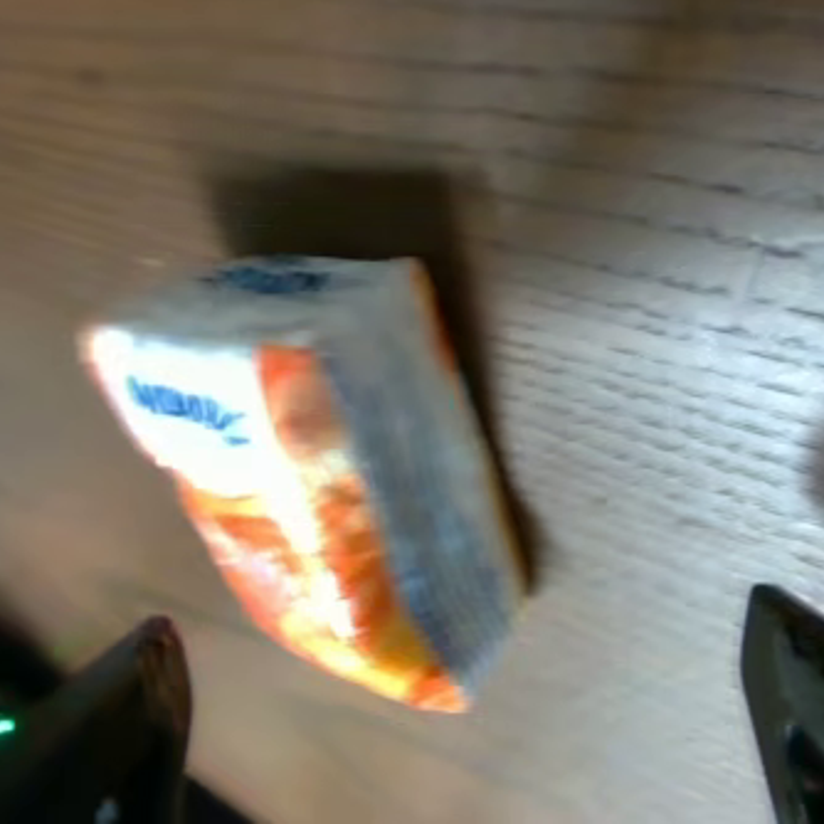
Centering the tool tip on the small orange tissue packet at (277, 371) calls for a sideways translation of 0.020 m to the left.
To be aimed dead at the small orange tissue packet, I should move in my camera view up.
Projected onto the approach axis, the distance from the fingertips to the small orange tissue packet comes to 0.016 m.
